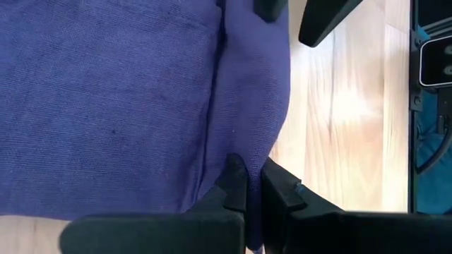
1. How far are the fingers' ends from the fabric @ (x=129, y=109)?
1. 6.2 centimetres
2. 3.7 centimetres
1.
